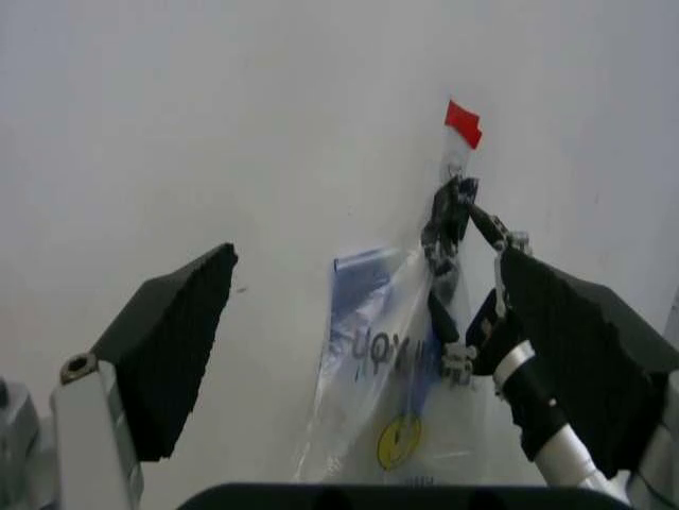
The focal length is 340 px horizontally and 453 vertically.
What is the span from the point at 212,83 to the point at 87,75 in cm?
12.1

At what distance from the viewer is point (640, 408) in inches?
2.86

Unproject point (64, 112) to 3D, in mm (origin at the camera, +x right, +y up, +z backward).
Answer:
(-277, 112, -346)

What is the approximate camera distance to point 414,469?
1.658ft

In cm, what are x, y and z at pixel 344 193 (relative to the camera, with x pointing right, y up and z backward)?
(0.9, 6.1, -43.7)

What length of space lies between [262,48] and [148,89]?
5.00 inches

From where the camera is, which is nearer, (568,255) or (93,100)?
(93,100)

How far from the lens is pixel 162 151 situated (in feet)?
1.231

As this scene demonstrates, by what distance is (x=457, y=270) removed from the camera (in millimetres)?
483

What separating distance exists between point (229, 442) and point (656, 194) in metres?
0.742

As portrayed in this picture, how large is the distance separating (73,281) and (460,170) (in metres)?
0.481

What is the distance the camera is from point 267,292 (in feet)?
1.403

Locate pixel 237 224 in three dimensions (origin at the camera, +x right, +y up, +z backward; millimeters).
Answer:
(-118, 30, -406)

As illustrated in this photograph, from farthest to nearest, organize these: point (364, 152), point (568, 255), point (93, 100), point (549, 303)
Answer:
1. point (568, 255)
2. point (364, 152)
3. point (93, 100)
4. point (549, 303)

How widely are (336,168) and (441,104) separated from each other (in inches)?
6.23

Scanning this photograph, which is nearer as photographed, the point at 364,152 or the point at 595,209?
the point at 364,152

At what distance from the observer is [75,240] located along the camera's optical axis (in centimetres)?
36.5

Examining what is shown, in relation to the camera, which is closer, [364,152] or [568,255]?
[364,152]

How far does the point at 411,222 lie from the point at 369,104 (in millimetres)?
128

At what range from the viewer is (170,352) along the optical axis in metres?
0.088

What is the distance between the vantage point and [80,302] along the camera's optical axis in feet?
1.226

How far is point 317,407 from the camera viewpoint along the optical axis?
449mm

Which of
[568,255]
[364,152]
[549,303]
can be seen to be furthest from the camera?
[568,255]
